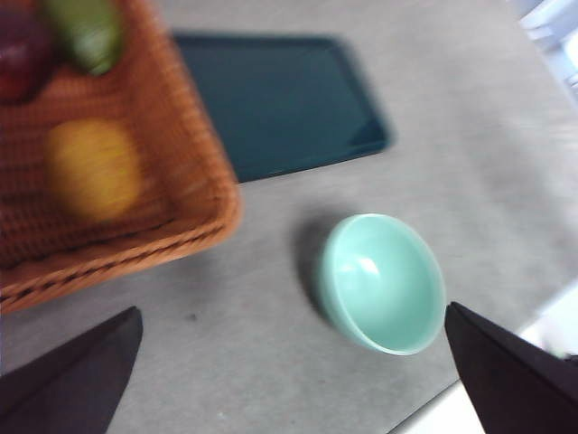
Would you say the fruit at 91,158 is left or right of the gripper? Left.
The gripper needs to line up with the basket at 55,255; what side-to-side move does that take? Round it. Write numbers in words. Left six inches.
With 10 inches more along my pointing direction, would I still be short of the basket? No.
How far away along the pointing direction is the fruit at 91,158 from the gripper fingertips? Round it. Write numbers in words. Six inches.
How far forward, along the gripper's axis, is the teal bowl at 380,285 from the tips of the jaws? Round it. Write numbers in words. Ten inches.
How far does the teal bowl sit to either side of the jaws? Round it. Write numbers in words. Right three inches.
